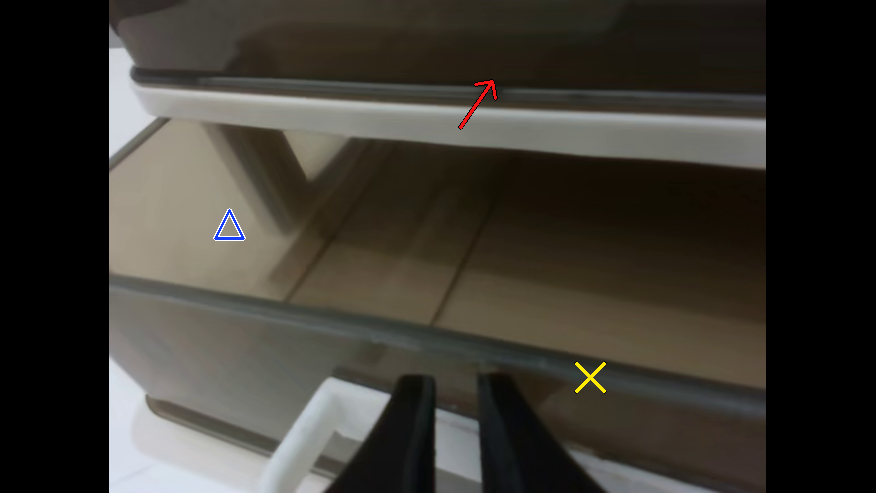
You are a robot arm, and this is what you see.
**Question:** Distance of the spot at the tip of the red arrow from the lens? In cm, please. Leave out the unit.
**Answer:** 14.9

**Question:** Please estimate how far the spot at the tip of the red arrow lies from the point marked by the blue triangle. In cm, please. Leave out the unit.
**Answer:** 14.6

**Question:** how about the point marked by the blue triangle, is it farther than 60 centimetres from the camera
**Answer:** no

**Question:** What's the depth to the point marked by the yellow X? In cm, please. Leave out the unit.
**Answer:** 11.2

